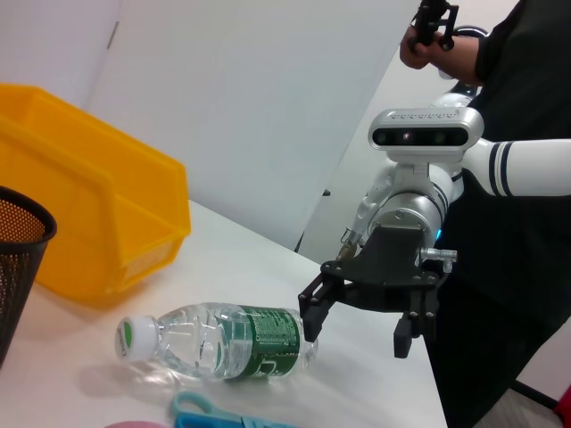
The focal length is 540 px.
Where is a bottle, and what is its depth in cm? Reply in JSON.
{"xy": [211, 341], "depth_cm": 42.2}
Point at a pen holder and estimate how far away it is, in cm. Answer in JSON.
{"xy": [27, 225], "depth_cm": 35.7}
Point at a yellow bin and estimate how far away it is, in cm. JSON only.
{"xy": [108, 235], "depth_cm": 42.9}
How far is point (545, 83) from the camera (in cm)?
94.5
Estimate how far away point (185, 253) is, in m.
0.663
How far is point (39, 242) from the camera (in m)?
0.312
